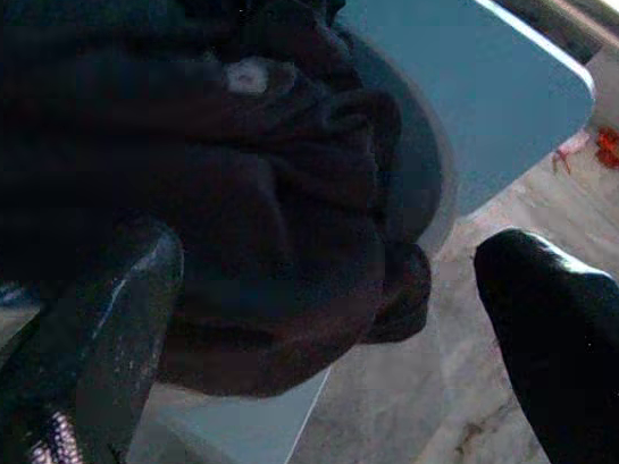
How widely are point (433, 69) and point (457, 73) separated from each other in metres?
0.021

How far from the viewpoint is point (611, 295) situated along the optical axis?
70 millimetres

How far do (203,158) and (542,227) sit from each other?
138.8cm

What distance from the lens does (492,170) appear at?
1.459ft

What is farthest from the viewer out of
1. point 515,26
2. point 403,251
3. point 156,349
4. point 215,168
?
point 515,26

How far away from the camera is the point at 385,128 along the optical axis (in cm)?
28.8

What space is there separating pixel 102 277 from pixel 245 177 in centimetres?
10.2

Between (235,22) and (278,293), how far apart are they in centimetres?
14.0

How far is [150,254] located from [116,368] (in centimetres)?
2.3

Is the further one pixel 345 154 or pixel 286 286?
pixel 345 154

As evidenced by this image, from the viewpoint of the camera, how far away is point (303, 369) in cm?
18.7

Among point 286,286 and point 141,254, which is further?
point 286,286

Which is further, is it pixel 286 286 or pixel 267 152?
pixel 267 152

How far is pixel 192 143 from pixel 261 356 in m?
0.081

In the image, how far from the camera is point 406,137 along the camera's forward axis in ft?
1.163

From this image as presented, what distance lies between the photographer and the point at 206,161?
0.160 m

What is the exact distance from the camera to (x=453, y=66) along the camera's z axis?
411 millimetres

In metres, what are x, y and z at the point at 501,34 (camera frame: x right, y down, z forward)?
(0.165, -0.169, 0.389)

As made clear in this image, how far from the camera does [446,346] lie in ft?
3.182

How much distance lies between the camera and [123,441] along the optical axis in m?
0.072

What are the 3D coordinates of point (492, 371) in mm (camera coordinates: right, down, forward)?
(387, 296, 978)

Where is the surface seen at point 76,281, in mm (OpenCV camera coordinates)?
(-36, 8, 68)

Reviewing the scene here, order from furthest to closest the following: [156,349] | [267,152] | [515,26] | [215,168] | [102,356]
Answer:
[515,26] → [267,152] → [215,168] → [156,349] → [102,356]
